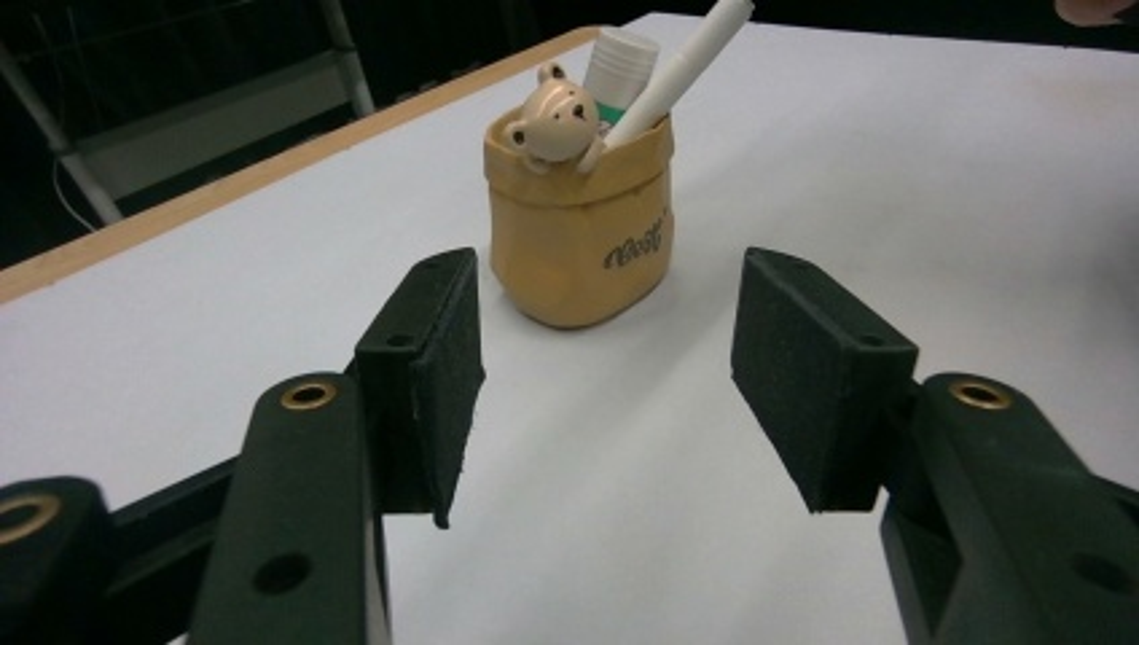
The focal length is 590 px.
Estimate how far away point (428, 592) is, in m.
0.175
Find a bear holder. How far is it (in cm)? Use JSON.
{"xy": [584, 224], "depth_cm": 22.6}
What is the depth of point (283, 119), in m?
1.696
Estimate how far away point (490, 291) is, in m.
0.287
